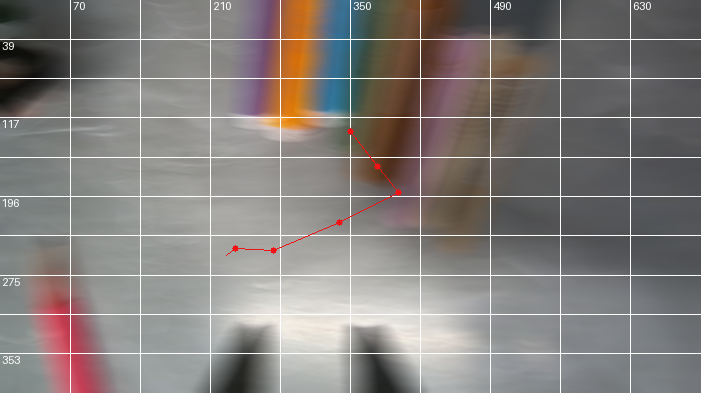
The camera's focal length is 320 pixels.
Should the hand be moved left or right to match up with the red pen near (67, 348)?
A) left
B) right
A
